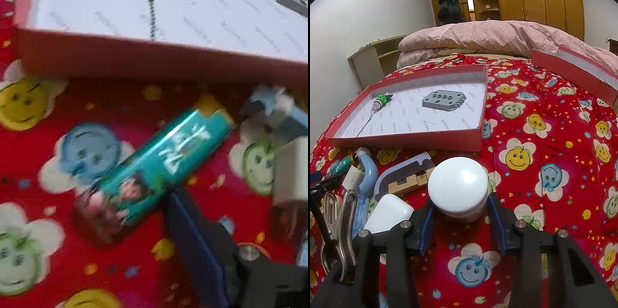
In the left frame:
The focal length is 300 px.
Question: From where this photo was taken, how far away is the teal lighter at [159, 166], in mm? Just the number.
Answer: 120

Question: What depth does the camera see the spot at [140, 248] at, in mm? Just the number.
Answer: 118

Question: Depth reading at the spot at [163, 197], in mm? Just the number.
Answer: 123

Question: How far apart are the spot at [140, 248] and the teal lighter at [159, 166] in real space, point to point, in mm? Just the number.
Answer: 34

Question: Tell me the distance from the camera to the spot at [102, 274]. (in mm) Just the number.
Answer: 111

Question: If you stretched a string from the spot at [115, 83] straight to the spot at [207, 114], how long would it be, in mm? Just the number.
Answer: 47

